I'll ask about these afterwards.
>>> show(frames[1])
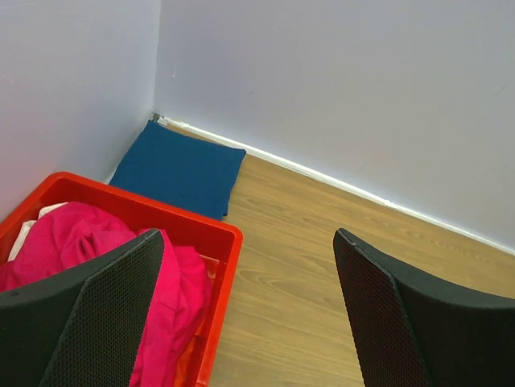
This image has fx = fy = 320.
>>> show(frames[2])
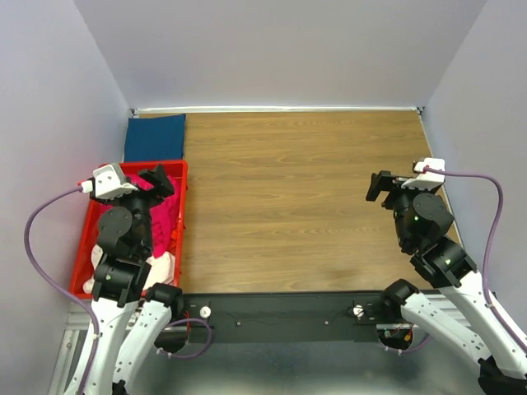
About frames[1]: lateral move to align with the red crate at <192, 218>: 9.5 cm to the left
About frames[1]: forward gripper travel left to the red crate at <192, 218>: 20.2 cm
